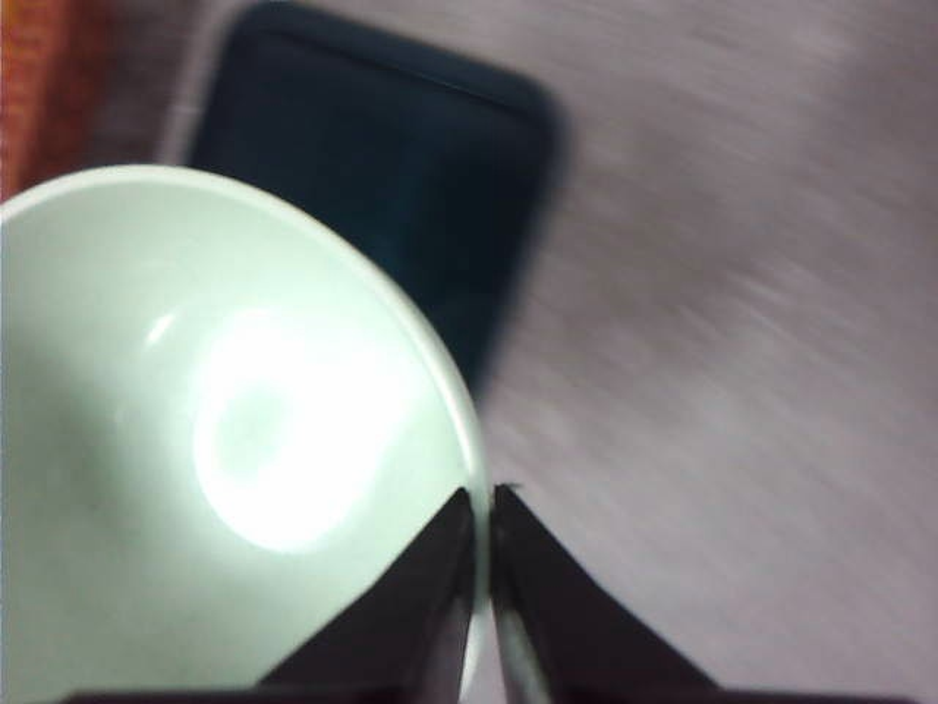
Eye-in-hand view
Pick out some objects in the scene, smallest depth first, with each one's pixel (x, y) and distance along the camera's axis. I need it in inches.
orange object: [54, 54]; 10.0 in
black rectangular tray: [434, 163]; 11.1 in

